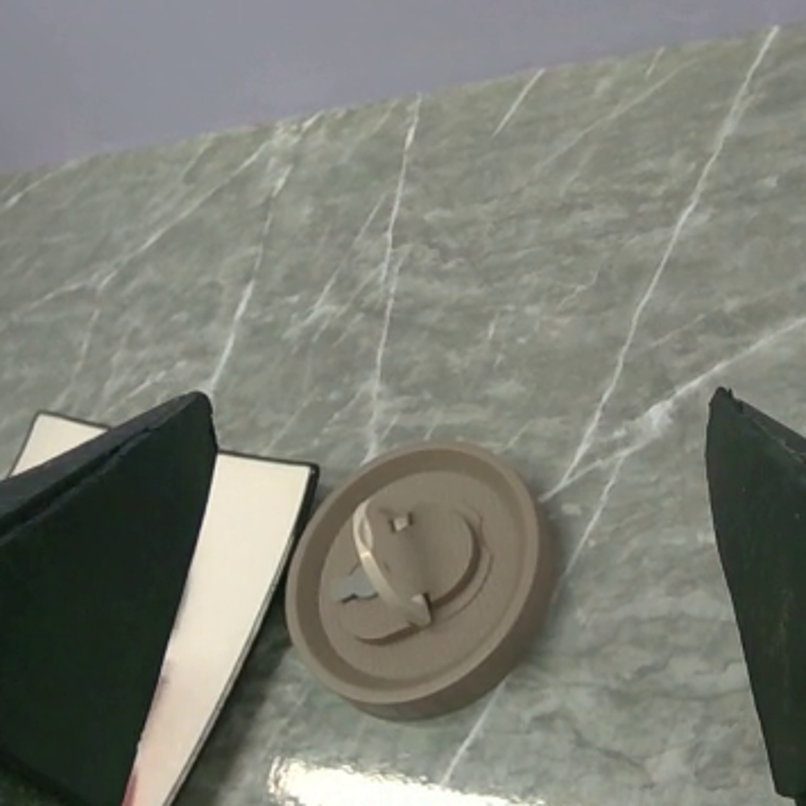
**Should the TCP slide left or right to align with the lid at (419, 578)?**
I'm going with left.

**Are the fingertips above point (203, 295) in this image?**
No.

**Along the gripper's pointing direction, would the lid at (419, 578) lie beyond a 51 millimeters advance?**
yes

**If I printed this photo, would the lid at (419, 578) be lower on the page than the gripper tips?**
Yes.

